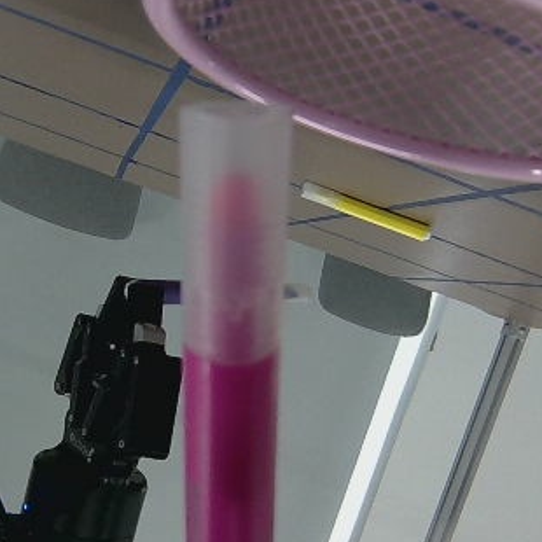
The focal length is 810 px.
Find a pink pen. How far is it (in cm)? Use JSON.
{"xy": [233, 142], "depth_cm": 11.7}
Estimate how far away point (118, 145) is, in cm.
94.1
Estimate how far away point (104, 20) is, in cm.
48.2
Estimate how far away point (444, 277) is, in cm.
112.7
